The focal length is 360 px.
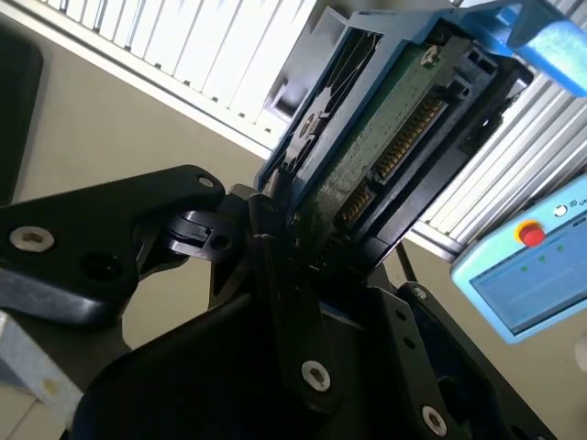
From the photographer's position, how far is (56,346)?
60 millimetres

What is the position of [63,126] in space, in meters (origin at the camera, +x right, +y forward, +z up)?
(-0.871, 1.375, 0.349)

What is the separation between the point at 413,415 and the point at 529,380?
2072 mm

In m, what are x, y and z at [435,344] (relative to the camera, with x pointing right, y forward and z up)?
(0.042, 0.106, -0.037)

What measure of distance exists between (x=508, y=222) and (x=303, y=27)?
38.0 centimetres

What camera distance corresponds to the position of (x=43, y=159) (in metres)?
1.447

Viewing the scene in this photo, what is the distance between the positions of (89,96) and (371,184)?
148.6 centimetres

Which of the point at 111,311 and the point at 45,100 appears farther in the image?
the point at 45,100

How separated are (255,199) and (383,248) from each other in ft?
0.151

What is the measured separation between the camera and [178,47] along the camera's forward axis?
0.454 m

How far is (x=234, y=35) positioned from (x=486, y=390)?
45.8cm

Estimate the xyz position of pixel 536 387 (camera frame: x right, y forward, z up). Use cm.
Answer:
(116.4, 171.1, -80.6)

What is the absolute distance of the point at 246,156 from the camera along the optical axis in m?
1.375

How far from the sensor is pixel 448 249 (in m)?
0.570

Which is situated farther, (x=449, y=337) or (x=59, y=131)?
(x=59, y=131)

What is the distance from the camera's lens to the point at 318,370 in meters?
0.070

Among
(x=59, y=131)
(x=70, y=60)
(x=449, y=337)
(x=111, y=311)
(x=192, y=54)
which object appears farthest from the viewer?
(x=59, y=131)

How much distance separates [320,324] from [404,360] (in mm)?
21

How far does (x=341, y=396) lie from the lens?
6.7cm

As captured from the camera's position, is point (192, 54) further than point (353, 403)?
Yes

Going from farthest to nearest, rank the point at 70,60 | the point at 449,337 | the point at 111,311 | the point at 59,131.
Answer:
the point at 59,131, the point at 70,60, the point at 449,337, the point at 111,311

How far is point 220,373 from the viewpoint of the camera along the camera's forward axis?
0.067 metres

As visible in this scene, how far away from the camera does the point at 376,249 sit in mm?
110
